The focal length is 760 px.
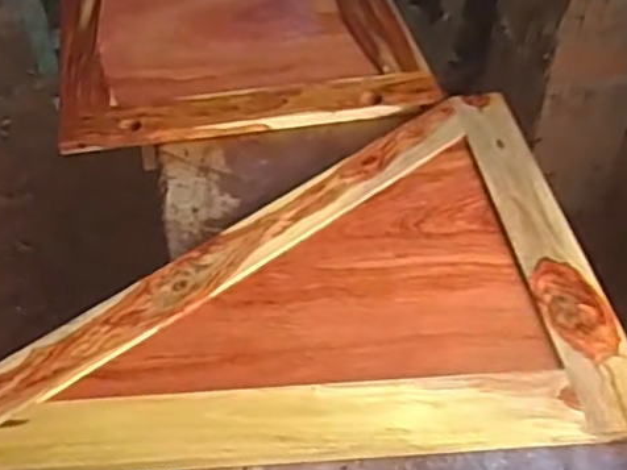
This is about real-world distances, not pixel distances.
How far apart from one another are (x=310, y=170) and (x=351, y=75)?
0.712ft

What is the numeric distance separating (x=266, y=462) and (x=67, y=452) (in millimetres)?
205

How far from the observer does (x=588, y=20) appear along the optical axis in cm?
160.2

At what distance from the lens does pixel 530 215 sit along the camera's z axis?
1.01 m

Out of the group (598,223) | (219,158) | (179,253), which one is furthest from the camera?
(598,223)

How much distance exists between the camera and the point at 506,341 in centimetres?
85.9

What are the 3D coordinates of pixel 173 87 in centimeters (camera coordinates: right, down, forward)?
(-22.5, -23.6, 121.0)

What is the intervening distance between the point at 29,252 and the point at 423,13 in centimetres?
123.8

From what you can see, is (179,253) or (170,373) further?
(179,253)

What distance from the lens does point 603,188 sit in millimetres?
1933

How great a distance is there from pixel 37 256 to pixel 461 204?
52.48 inches

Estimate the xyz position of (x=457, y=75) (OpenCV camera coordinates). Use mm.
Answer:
(420, -467, 2296)

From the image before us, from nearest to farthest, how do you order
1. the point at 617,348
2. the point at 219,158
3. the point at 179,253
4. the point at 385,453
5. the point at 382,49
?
1. the point at 385,453
2. the point at 617,348
3. the point at 179,253
4. the point at 219,158
5. the point at 382,49

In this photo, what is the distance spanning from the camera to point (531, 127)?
70.08 inches

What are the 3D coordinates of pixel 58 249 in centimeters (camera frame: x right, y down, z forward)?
(-68.3, 3.8, 199.4)

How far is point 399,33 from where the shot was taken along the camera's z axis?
4.279 ft

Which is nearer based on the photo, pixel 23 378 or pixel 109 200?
pixel 23 378

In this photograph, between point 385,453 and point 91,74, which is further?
point 91,74

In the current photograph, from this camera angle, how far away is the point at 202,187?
1074 millimetres

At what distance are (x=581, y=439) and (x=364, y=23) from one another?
806mm

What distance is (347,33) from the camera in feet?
4.32

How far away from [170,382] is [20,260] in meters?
1.32

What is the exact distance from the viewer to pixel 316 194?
1027mm
